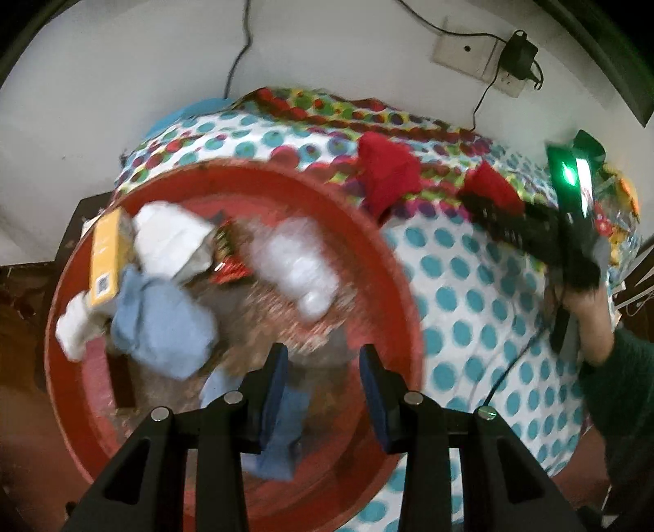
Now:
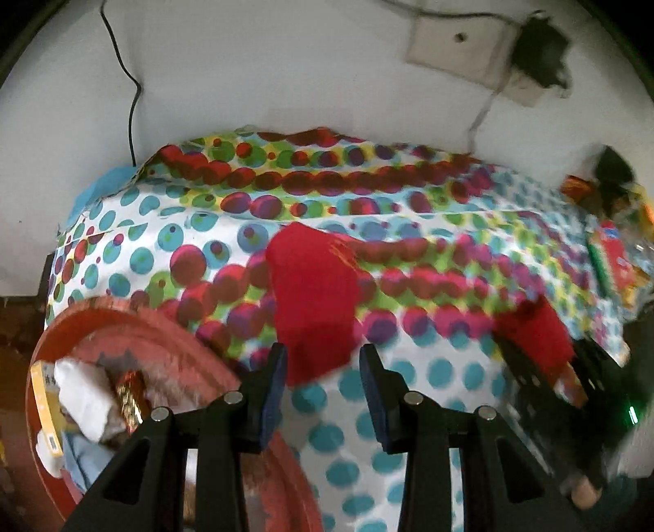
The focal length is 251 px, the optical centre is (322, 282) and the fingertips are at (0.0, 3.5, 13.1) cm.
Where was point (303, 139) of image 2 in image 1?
[360, 104]
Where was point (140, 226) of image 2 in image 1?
[243, 131]
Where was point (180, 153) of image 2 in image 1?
[271, 96]
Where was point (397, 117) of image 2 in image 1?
[423, 99]
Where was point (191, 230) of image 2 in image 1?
[291, 136]
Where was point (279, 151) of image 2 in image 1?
[344, 109]
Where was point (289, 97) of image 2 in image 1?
[354, 72]
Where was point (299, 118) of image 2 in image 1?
[357, 91]
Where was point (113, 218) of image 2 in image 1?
[213, 126]
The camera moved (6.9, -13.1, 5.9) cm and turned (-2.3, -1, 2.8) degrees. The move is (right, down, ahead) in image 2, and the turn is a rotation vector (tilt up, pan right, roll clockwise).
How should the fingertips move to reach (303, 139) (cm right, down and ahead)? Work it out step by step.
Match in image 1: (360, 104)
Lens distortion: too large to triangulate
Depth by eye ≈ 23.5 cm
Right of the camera ≈ -2.0 cm
Down from the camera ≈ -15.2 cm
Offset = (right, down, depth) − fingertips = (-2.0, -15.2, 23.5) − (0.0, 3.5, 13.1) = (-2.0, -18.7, 10.4) cm
Between the fingers? no
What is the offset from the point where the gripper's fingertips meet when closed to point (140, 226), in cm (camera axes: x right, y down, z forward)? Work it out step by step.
Match in image 1: (243, 131)
Lens distortion: too large to triangulate
Depth by eye ≈ 18.0 cm
Right of the camera ≈ -16.5 cm
Down from the camera ≈ -5.1 cm
Offset = (right, down, depth) − fingertips = (-16.5, -5.1, 18.0) − (0.0, 3.5, 13.1) = (-16.5, -8.6, 4.9) cm
Between the fingers? no
